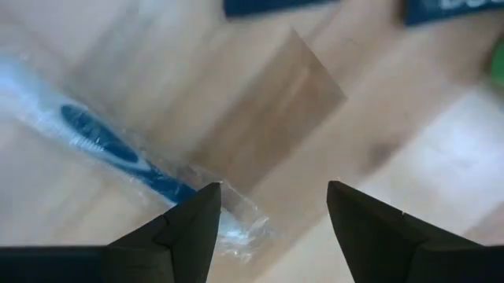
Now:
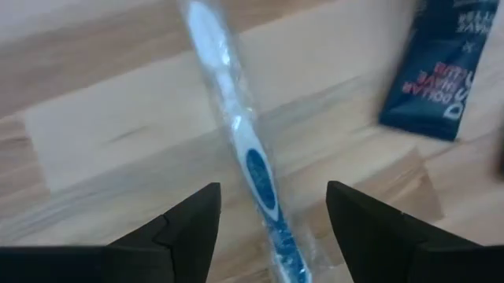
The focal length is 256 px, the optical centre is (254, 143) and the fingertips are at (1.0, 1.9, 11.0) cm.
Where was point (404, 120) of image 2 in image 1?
[256, 2]
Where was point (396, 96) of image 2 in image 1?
out of view
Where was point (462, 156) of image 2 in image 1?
[354, 15]
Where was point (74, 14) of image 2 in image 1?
out of view
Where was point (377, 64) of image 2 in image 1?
out of view
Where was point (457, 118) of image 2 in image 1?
out of view
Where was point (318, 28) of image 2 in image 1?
out of view
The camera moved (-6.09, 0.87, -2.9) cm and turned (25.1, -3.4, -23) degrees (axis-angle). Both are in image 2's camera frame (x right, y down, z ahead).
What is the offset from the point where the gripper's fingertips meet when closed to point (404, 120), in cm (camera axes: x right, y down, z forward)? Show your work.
Match in image 1: (256, 2)
Lens distortion: small
Without the rotation = (256, 2) rotated by (-25.1, 3.4, 23) degrees = (298, 136)
Shift in x = 298 - 404 = -106 px
Pixels from centre = 298 - 254 = 44 px
Depth = (focal length * move right - pixels from centre * move ahead) / shift = (256 * (-6.09) - 44 * (-2.9)) / (-106) = (-1559.04 - (-127.6)) / (-106) = -1431.44 / (-106) = 13.5 cm
Right of the camera = (x - centre x) * depth / focal length = (404 - 254) * 13.5 / 256 = 7.9 cm
Down from the camera = (y - centre y) * depth / focal length = (120 - 143) * 13.5 / 256 = -1.2 cm
From the fingertips = (right, down, depth) - fingertips = (7.9, -1.2, 13.5) - (1.0, 1.9, 11.0) = (6.9, -3.1, 2.5) cm
Between the fingers? no
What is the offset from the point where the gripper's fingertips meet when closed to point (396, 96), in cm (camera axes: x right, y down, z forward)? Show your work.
Match in image 1: out of view, so can't triangulate
Depth by eye ≈ 13.3 cm
Right of the camera = (x - centre x) * depth / focal length = (396 - 254) * 13.3 / 256 = 7.4 cm
Down from the camera = (y - centre y) * depth / focal length = (96 - 143) * 13.3 / 256 = -2.4 cm
From the fingertips = (right, down, depth) - fingertips = (7.4, -2.4, 13.3) - (1.0, 1.9, 11.0) = (6.4, -4.3, 2.3) cm
Between the fingers? no
